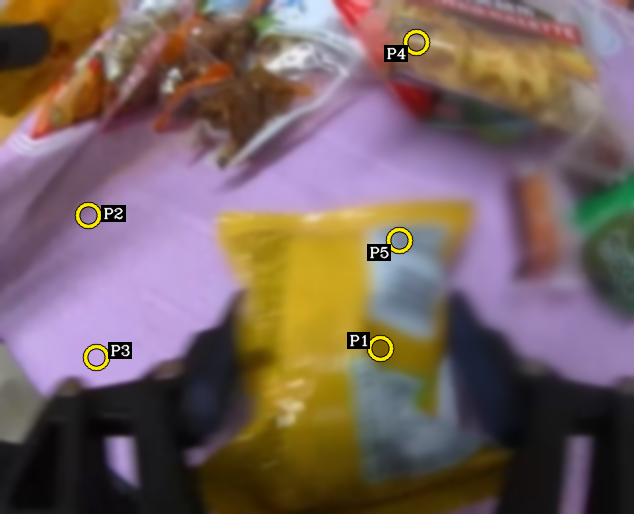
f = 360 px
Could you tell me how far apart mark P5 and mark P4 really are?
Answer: 7.1 cm.
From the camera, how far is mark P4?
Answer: 10.7 cm.
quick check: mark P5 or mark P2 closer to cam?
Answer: Mark P5.
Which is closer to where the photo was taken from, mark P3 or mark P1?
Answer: Mark P1.
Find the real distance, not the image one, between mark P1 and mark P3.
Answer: 11.5 cm.
